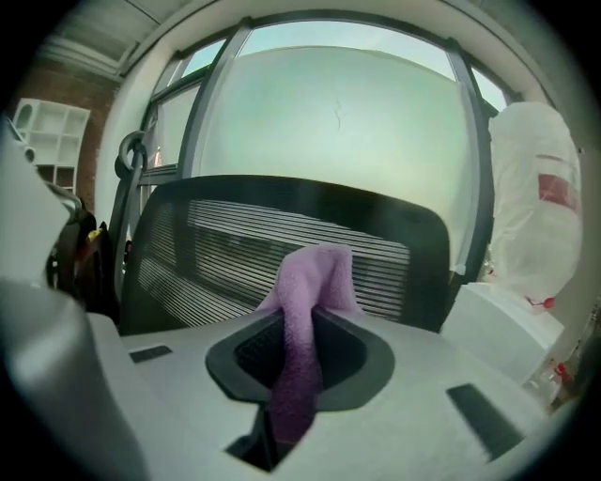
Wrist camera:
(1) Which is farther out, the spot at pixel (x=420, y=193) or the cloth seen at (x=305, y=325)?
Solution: the spot at pixel (x=420, y=193)
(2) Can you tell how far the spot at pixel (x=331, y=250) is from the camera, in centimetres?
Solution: 11.0cm
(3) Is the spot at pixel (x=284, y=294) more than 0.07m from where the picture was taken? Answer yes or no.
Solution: yes
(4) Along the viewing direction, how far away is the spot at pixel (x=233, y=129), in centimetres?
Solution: 66.4cm
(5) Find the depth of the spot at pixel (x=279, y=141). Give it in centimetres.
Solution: 63.4cm
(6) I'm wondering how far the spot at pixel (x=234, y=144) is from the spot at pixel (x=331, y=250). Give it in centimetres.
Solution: 88.6cm
